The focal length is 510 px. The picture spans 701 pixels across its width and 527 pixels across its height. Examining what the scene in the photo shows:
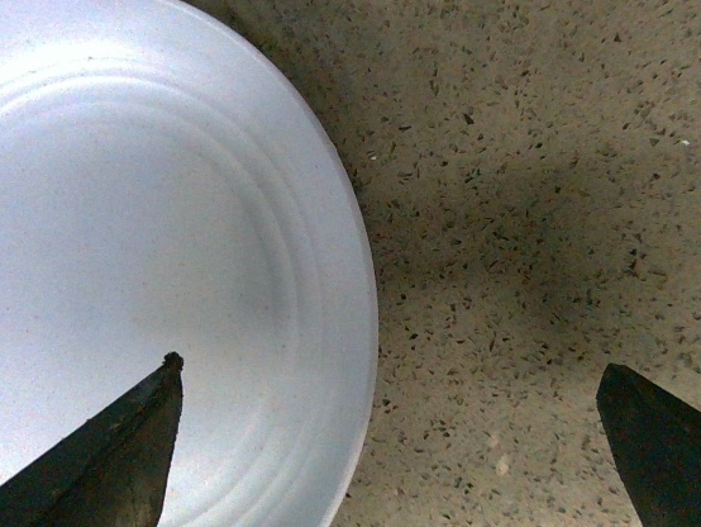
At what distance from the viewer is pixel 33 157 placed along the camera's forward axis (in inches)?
7.18

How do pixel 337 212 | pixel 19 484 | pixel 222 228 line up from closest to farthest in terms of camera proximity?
1. pixel 19 484
2. pixel 337 212
3. pixel 222 228

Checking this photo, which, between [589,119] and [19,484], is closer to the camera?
[19,484]

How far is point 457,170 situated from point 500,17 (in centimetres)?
5.2

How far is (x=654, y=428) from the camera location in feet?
0.278

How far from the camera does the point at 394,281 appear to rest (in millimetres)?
163

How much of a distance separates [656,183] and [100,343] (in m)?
0.187

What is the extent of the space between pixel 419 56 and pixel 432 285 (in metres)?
0.076

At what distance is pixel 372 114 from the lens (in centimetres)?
16.8

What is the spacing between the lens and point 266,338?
163 mm

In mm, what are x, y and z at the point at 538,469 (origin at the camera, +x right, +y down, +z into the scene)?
(57, 62, 151)

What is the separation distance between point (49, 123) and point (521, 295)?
176 mm

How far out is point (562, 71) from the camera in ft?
0.519

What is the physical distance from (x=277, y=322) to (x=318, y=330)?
16 mm

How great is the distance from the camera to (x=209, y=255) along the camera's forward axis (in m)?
0.167

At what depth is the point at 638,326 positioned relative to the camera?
0.149 metres

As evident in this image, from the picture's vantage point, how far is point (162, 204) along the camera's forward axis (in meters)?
0.172

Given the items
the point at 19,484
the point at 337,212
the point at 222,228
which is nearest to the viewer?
the point at 19,484

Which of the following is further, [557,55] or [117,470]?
[557,55]

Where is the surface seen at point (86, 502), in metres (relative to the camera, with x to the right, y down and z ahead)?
(-0.037, 0.033, 0.069)

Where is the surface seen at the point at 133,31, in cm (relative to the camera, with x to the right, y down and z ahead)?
(-7.0, -7.5, 16.1)

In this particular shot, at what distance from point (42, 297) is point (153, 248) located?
0.047m

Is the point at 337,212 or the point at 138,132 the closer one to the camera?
the point at 337,212
